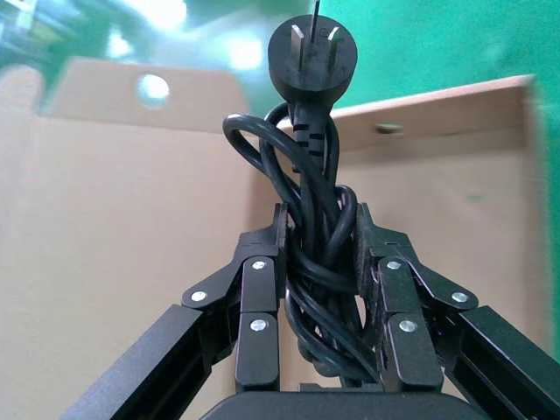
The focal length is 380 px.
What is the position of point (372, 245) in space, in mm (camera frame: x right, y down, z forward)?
(32, 12, 130)

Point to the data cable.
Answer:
(312, 253)

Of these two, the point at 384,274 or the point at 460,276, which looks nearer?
the point at 384,274

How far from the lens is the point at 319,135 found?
0.15m

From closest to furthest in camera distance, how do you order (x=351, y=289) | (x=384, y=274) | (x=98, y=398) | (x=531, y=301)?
(x=98, y=398), (x=384, y=274), (x=351, y=289), (x=531, y=301)

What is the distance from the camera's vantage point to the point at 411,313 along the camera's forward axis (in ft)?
0.32

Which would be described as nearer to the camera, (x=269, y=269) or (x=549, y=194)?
(x=269, y=269)

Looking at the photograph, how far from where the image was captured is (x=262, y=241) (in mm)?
134

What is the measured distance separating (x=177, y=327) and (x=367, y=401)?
0.05 m

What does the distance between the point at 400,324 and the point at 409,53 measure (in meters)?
0.24

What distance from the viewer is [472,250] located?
0.22m

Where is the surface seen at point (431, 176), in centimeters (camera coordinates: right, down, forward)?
(10.1, -2.2, 24.7)

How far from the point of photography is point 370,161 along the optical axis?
280mm

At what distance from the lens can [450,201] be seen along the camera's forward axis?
23.6 cm

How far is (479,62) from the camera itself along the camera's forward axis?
0.787 feet

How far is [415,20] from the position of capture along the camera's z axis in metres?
0.28

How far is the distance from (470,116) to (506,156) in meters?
0.03
